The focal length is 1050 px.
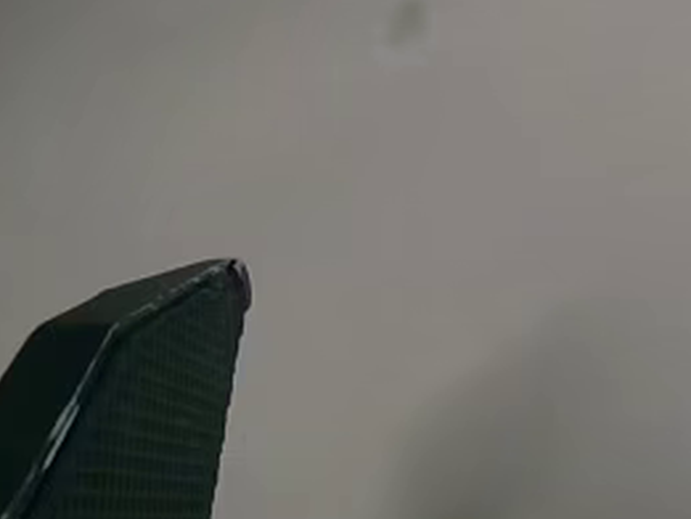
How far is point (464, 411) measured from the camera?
14.2 centimetres

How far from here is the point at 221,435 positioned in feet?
0.318

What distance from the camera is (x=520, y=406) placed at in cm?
14.0

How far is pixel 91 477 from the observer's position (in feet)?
0.233

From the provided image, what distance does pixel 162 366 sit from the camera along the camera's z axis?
84 mm

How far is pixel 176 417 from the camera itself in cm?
8.6
